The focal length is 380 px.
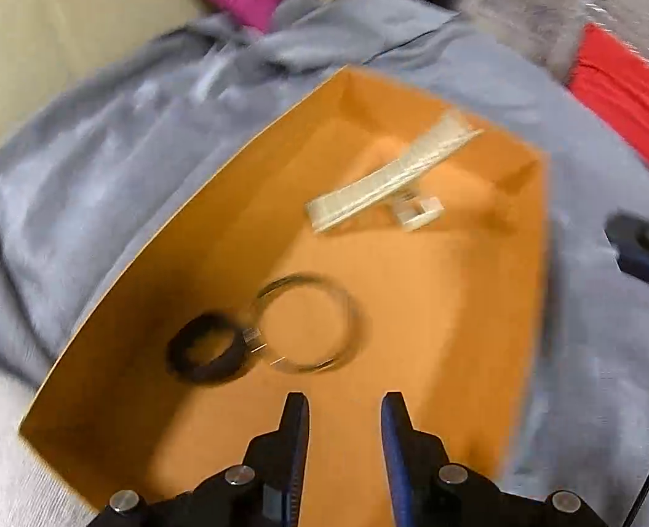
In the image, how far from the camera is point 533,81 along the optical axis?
0.569 m

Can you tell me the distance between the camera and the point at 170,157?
0.296 m

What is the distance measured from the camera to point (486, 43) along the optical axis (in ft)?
1.943

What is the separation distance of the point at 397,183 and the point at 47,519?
31.1 centimetres

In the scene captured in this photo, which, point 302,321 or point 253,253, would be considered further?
point 253,253

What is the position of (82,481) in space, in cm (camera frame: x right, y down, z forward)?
(-10.8, 9.1, 11.9)

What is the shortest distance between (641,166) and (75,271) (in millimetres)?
995

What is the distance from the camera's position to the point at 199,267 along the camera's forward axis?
0.235 metres

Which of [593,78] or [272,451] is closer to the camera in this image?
[272,451]

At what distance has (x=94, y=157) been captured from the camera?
29.4 cm

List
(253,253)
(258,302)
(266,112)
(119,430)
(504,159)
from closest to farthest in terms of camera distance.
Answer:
1. (119,430)
2. (258,302)
3. (253,253)
4. (504,159)
5. (266,112)

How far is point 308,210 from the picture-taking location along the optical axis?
0.899ft

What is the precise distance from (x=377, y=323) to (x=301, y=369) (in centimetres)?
5.6

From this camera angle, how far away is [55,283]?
222mm

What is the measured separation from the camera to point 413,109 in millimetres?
321

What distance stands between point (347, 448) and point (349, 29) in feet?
1.907

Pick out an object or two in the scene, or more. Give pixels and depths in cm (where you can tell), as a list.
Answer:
- black hair tie [210, 348]
- tray [194, 248]: 22.4 cm
- thin metal bangle [308, 331]
- grey cloth [96, 181]: 27.6 cm
- cream hair clip [391, 178]: 25.4 cm

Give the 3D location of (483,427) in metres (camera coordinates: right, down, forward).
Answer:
(0.081, 0.082, 0.166)
